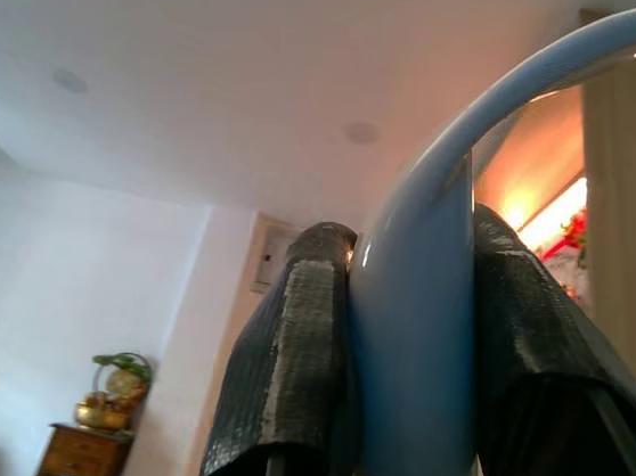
Query: whether the spot at pixel 602,254 is farther from the viewer than the spot at pixel 577,67
1: No
2: Yes
Result: 2
Query: Could you work out the distance between the spot at pixel 404,215 and the spot at pixel 372,437?
1: 1.3in
2: 0.6in
3: 0.9in
4: 1.9in
Result: 1
Query: Can you measure the spot at pixel 413,473 to the spot at pixel 356,310?
1: 2.1in
2: 4.6in
3: 10.1in
4: 1.0in
Result: 4
Query: I need to know if the spot at pixel 404,215 is closer than 3.4in to the camera.
1: No
2: Yes
Result: 2
Query: What's the distance from my viewpoint to the spot at pixel 413,473?
1: 0.6in
2: 1.3in
3: 2.7in
Result: 3
